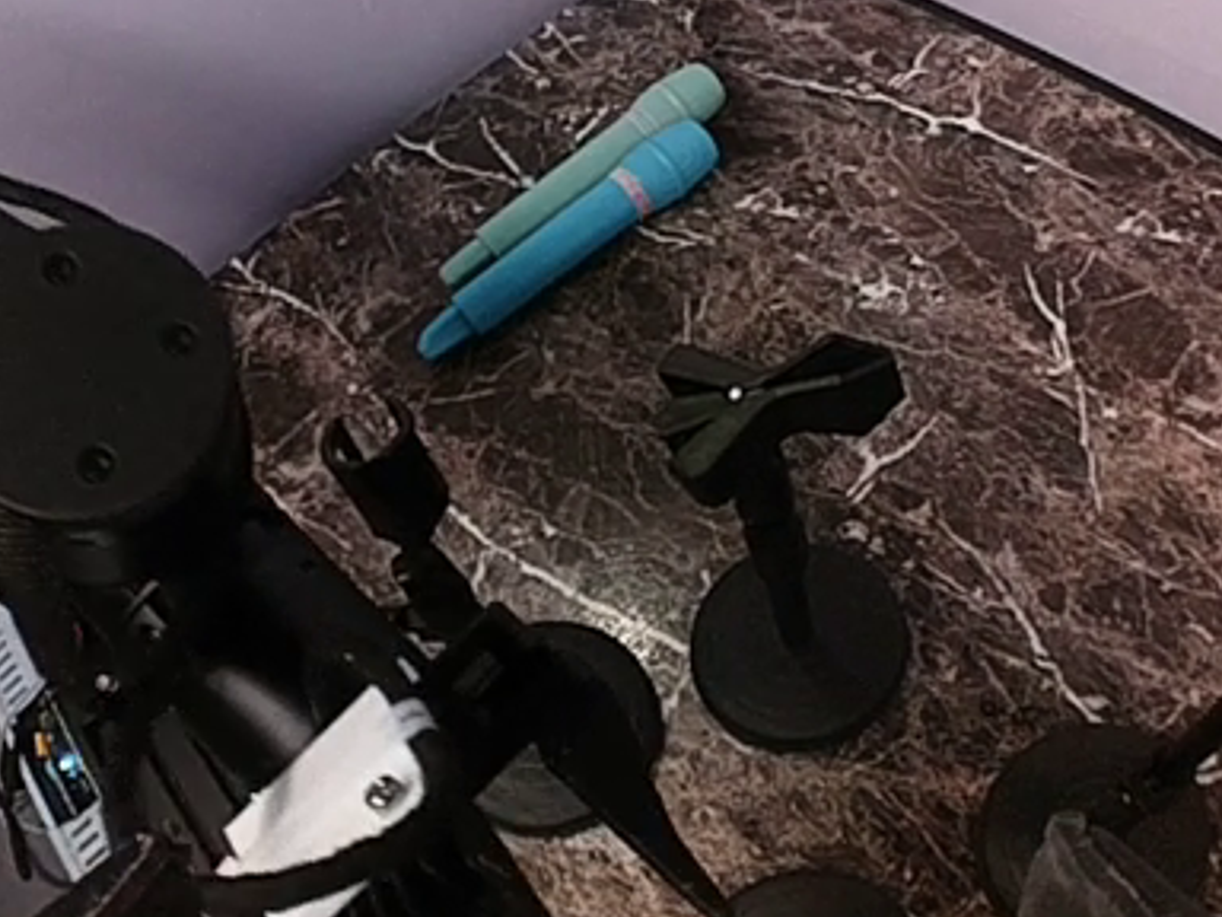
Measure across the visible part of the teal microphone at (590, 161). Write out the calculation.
Real size ~ 22.0 cm
Endpoints: (453, 255), (716, 77)
Size in the image = sqrt((716 - 453)**2 + (255 - 77)**2) = 318 px
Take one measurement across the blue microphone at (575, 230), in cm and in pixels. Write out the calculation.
Real size ~ 22.8 cm
Endpoints: (421, 338), (708, 138)
Size in the image = sqrt((708 - 421)**2 + (338 - 138)**2) = 350 px
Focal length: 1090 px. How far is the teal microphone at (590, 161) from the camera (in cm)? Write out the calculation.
Distance from the camera = focal length * real size / size in the image = 1090 * 22.0 / 318 = 75.4 cm
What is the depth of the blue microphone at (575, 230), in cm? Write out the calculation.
Distance from the camera = focal length * real size / size in the image = 1090 * 22.8 / 350 = 71.0 cm
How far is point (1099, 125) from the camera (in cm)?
69.2
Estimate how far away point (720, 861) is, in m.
0.48
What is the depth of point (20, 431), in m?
0.17
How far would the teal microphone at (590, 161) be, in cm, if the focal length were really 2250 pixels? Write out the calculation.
Distance from the camera = focal length * real size / size in the image = 2250 * 22.0 / 318 = 155.7 cm
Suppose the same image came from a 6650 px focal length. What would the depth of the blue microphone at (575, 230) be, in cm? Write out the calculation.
Distance from the camera = focal length * real size / size in the image = 6650 * 22.8 / 350 = 433.2 cm
